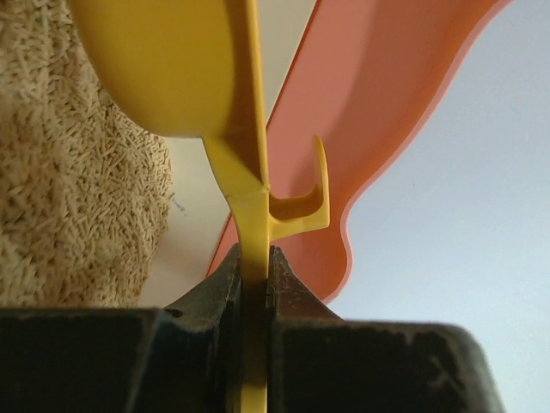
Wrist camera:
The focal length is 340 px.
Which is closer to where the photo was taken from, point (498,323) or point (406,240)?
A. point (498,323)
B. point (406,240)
B.
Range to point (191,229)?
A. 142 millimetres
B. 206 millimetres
B.
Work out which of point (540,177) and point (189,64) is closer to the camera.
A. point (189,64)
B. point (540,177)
A.
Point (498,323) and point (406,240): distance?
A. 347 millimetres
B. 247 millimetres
B.
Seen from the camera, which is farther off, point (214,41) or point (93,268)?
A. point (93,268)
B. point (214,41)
A.
